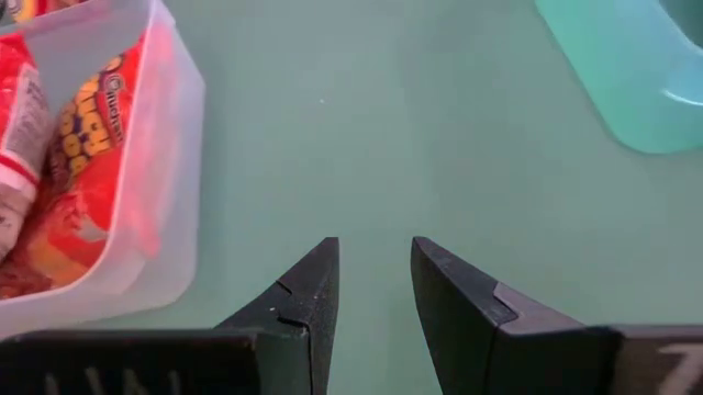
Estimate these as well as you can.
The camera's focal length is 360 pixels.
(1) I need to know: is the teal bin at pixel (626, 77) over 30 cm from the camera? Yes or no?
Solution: No
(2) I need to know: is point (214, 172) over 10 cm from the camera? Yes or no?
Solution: Yes
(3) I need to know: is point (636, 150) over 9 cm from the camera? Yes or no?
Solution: Yes
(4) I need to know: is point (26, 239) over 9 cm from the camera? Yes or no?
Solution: Yes
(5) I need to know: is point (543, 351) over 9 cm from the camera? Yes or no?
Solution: No
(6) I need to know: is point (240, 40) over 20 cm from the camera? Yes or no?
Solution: Yes
